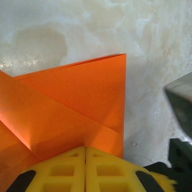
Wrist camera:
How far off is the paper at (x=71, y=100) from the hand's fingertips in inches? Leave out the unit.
1.4

